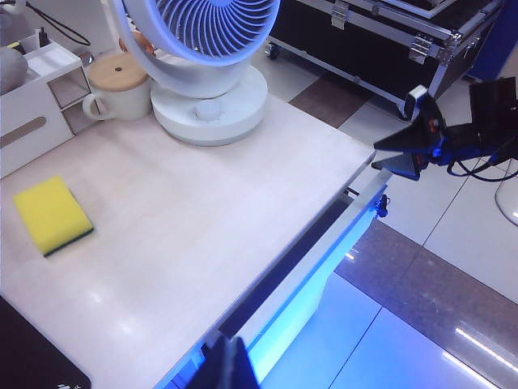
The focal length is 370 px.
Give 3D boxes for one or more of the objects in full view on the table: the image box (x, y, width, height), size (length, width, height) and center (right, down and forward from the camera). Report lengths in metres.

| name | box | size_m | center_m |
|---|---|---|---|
| yellow sponge | [13, 176, 80, 80] | [0.102, 0.068, 0.031] | [-0.282, 0.031, 0.517] |

